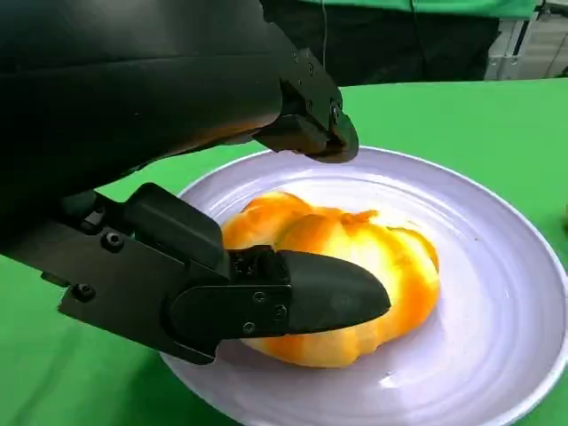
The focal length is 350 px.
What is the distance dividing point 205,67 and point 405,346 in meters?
0.133

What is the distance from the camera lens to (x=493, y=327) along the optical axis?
0.496 feet

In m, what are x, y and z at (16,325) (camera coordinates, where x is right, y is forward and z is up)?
(-0.130, 0.165, -0.053)

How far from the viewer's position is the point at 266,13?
27.87 inches

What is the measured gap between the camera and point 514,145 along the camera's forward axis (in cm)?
30.0

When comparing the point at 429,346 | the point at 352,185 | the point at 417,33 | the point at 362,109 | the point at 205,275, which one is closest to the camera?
the point at 205,275

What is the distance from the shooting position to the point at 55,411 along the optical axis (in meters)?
0.132

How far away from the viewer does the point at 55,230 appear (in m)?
0.074

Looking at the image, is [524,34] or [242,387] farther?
[524,34]

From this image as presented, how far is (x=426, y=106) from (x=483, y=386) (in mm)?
323

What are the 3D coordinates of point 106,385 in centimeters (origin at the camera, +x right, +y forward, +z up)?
(-7.4, 14.0, -7.0)

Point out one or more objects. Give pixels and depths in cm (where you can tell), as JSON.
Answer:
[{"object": "plate", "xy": [498, 292], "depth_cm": 16.5}, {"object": "bread", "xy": [390, 264]}]

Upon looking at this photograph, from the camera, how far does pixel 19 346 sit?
15.6 cm

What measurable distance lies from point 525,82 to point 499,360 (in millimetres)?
444

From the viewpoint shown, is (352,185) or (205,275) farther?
(352,185)

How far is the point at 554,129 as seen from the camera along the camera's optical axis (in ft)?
1.067

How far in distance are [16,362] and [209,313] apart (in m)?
0.123

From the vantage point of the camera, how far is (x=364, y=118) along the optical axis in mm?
361
